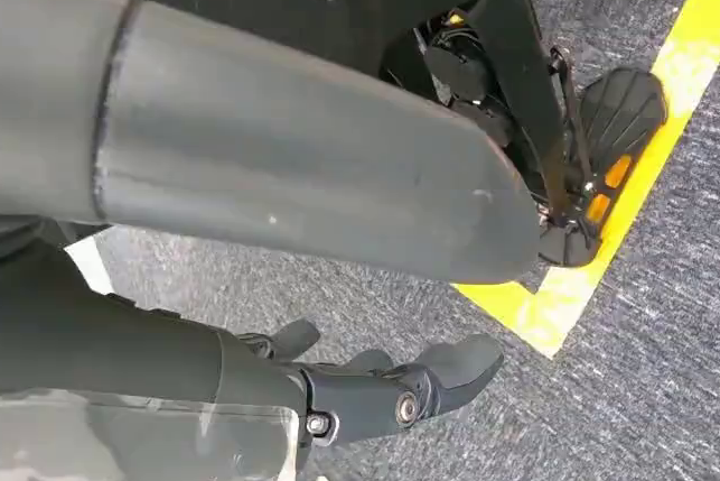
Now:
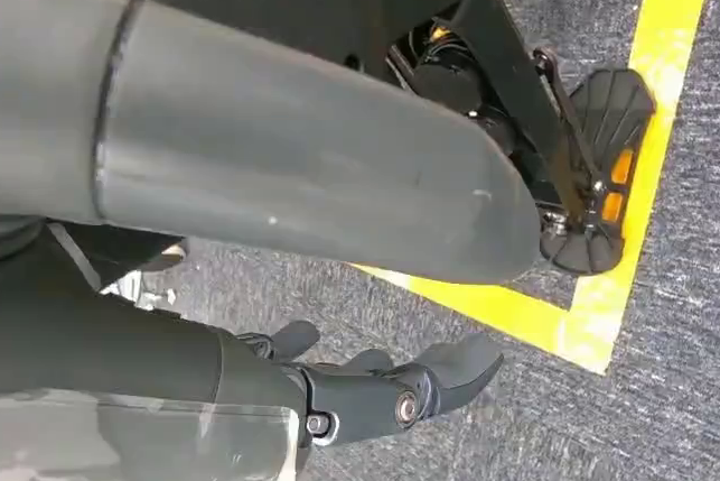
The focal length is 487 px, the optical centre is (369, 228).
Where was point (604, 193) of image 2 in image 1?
[593, 194]
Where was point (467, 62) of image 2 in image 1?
[478, 53]
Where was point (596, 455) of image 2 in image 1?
[526, 426]
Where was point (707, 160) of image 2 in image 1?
[699, 183]
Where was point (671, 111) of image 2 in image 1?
[680, 126]
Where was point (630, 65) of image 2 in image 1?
[654, 70]
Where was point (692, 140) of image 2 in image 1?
[691, 160]
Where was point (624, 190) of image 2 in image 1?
[613, 194]
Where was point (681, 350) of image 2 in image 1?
[625, 353]
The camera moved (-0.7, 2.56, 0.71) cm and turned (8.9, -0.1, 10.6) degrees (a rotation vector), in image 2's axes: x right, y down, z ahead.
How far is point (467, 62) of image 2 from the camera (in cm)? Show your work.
Same point in image 1: (478, 53)
Lens distortion: small
With the camera's turn undone = (478, 53) rotated by (-8.9, 0.1, -10.6) degrees = (448, 118)
Parallax in y = 118 − 62 = 56 px
Pixels from centre = 118 − 228 = -110 px
Depth = (focal length × move down − pixels from centre × move ahead) / parallax = (487 × 2.56 − (-110) × 0.71) / 56 = (1246.72 − (-78.1)) / 56 = 1324.82 / 56 = 23.7 cm
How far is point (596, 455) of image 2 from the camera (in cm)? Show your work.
Same point in image 1: (526, 426)
Lens distortion: small
With the camera's turn undone = (526, 426) rotated by (-8.9, 0.1, -10.6) degrees = (582, 484)
Parallax in y = 484 − 455 = 29 px
Pixels from centre = 484 − 228 = 256 px
Depth = (focal length × move down − pixels from centre × move ahead) / parallax = (487 × 2.56 − 256 × 0.71) / 29 = (1246.72 − 181.76) / 29 = 1064.96 / 29 = 36.7 cm
